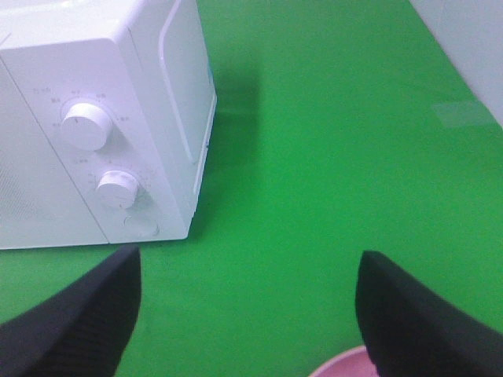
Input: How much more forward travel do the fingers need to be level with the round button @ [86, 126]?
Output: It's 0.212 meters.
